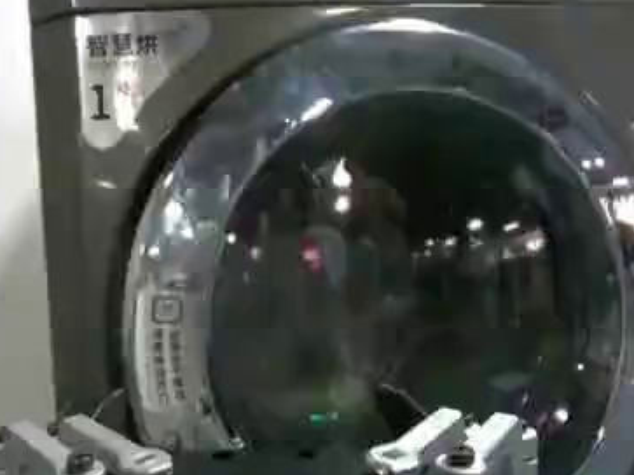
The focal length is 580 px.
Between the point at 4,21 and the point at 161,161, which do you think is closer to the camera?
the point at 161,161

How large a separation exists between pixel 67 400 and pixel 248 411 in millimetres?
172

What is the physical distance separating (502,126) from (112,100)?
363mm

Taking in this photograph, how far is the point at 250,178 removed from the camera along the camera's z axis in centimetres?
52.6

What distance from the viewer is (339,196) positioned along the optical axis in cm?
58.0

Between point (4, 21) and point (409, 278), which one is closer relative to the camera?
point (409, 278)

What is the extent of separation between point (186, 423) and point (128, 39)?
34.6 cm

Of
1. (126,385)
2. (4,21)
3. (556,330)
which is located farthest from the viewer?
(4,21)

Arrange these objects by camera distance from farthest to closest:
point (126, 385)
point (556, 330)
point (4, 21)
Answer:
point (4, 21)
point (556, 330)
point (126, 385)

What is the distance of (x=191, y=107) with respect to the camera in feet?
1.710

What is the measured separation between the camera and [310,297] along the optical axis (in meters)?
0.563

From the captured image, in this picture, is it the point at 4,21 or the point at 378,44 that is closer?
the point at 378,44

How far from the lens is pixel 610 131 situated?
613mm

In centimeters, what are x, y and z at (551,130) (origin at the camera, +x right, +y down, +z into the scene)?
(21.5, -10.0, 58.2)

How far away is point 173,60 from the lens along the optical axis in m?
0.519

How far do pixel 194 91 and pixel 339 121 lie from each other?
0.137 meters

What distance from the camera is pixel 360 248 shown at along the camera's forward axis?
0.580 m

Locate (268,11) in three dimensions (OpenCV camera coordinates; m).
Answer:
(-0.047, -0.209, 0.543)

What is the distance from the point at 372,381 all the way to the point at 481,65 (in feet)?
1.029

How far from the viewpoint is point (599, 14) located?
661 millimetres

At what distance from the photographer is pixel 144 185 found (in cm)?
50.9

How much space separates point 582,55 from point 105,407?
59.4 centimetres

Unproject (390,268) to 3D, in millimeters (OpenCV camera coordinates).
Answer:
(70, 31, 593)
